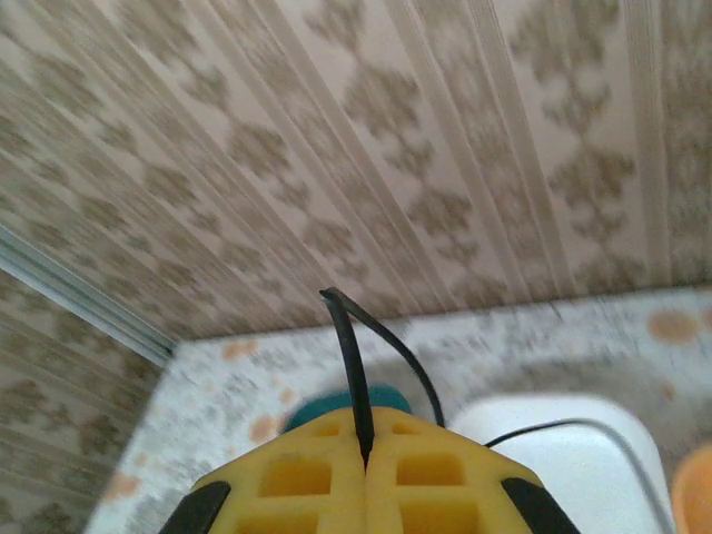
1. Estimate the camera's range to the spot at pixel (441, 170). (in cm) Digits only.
40.7
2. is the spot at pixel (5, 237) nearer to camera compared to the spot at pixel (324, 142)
no
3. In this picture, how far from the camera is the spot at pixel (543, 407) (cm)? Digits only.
38.2
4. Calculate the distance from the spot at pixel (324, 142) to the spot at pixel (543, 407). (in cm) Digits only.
31.2
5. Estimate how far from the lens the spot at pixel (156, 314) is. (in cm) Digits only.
77.8
